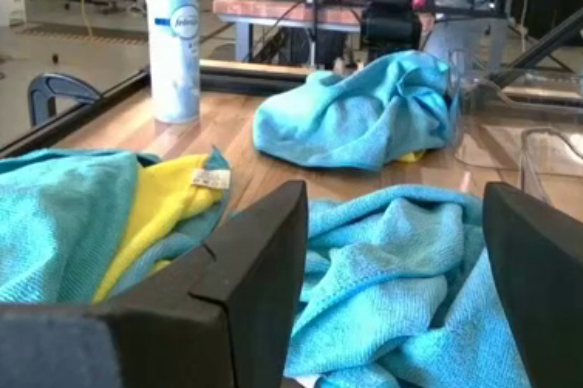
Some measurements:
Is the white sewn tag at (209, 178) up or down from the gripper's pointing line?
down

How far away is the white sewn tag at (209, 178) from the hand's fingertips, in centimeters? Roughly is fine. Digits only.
35

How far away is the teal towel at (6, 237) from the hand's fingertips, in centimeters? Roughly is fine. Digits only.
27

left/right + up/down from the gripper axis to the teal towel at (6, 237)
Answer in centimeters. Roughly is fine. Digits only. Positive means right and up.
(-21, -10)

